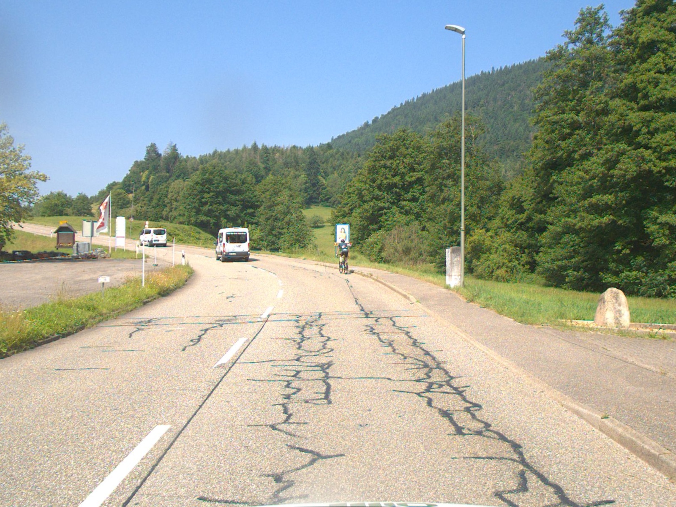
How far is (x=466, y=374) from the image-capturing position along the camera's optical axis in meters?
7.95

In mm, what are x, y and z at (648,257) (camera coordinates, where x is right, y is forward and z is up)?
(19485, 42523, -215)

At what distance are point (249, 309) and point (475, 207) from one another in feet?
184

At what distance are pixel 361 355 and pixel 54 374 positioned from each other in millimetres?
4012

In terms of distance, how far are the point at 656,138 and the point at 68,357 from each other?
123 ft

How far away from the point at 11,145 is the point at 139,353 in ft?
145

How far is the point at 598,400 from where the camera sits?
20.4 ft

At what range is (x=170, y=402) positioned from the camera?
688 centimetres

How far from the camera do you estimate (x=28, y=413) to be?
6561 mm

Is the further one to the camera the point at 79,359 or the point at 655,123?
the point at 655,123

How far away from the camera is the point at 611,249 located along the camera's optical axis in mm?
46135

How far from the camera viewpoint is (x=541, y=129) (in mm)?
60665

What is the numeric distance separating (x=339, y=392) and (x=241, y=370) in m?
1.82

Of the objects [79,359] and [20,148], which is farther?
[20,148]

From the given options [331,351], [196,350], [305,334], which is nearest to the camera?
[331,351]

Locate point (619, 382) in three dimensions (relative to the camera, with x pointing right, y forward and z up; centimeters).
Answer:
(303, 731, -132)

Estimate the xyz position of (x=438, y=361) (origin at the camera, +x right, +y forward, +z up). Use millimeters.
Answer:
(1316, 8950, -1357)

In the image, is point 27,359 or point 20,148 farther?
point 20,148

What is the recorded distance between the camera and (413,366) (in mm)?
8581

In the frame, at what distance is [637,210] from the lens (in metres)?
43.6

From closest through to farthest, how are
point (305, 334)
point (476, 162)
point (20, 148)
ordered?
point (305, 334), point (20, 148), point (476, 162)

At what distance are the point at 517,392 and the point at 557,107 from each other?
173 ft

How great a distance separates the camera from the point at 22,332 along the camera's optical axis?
11500 millimetres
